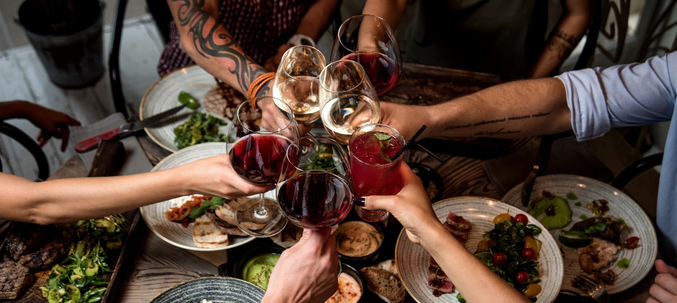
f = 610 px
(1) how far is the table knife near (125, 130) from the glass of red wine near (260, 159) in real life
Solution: about 0.427 meters
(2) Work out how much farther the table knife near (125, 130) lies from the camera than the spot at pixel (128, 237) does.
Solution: about 0.183 meters
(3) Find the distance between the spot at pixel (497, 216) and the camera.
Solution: about 0.993 meters
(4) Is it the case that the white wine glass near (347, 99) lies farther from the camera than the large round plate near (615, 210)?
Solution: no
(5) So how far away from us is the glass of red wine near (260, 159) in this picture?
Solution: about 0.844 meters
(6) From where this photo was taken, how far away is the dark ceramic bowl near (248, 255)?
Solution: about 0.934 meters
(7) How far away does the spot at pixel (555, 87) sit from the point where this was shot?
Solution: about 1.106 meters
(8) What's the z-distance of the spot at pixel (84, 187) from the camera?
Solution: about 0.941 meters
